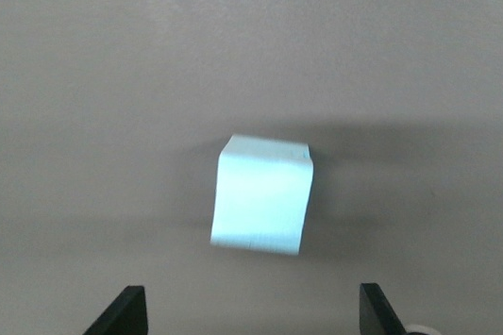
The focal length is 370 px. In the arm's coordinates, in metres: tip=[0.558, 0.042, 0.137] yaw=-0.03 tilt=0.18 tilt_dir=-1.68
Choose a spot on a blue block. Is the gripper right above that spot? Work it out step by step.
Blue block: at (265, 175)
Where the gripper would land: (262, 241)
Error right in the picture ~ 0.003 m
Error up in the picture ~ 0.043 m
Picture right, in the arm's axes = (cos(yaw), sin(yaw)) = (cos(-0.03), sin(-0.03)) = (1.000, -0.030)
Picture up, in the arm's axes = (-sin(yaw), cos(yaw)) = (0.030, 1.000)
Move = error right * picture right + error up * picture up = 0.003 * (1.000, -0.030) + 0.043 * (0.030, 1.000) = (0.004, 0.043) m
New position = tip + move = (0.558, 0.042) + (0.004, 0.043) = (0.562, 0.085) m
Distance to move = sqrt(0.004**2 + 0.043**2) = 0.043 m
Lined up (within 0.02 m)? 0.043 >= 0.02, so no
